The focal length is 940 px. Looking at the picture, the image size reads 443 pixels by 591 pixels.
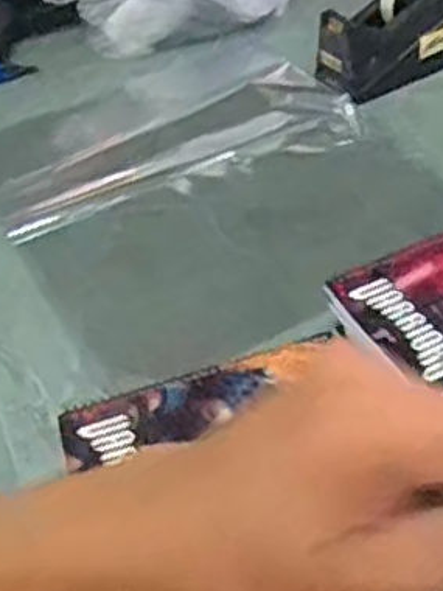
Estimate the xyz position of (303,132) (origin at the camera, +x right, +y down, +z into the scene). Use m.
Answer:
(0.090, -0.178, 1.017)

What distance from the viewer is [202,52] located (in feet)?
4.003

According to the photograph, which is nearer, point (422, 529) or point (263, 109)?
point (422, 529)

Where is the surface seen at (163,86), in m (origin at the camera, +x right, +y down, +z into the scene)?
(-0.072, -0.260, 1.163)

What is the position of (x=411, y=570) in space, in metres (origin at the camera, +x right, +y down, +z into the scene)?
(0.044, 0.063, 0.220)

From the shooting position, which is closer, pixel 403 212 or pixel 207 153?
pixel 403 212

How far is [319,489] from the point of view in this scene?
0.724 feet

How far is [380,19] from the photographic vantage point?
3.454 ft

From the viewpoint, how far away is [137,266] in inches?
33.31

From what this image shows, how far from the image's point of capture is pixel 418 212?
880 mm

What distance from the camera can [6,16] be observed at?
1317 mm

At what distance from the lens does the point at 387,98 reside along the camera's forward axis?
1.042 m

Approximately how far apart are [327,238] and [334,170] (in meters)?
0.130

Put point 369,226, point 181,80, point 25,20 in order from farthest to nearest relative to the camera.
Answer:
point 25,20
point 181,80
point 369,226

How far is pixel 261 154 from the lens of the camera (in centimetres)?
100.1

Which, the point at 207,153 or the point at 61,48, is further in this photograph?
the point at 61,48

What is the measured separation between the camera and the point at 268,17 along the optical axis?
48.18 inches

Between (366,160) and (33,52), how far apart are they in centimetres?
52.6

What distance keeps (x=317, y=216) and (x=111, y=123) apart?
0.350 meters

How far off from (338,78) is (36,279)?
1.348 ft

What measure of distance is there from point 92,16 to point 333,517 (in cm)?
109.5

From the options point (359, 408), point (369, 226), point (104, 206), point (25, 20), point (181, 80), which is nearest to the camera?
point (359, 408)

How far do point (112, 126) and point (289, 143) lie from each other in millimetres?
236
